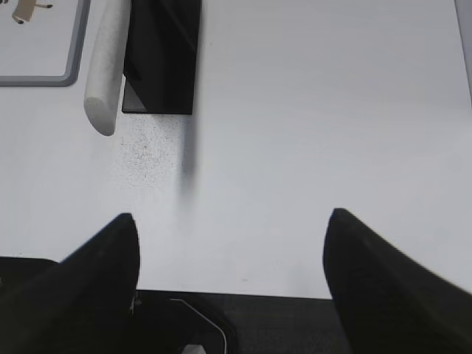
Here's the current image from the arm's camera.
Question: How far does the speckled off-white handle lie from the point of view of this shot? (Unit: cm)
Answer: 24.9

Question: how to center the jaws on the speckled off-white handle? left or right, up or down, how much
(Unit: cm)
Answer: 8.4 left / 2.7 up

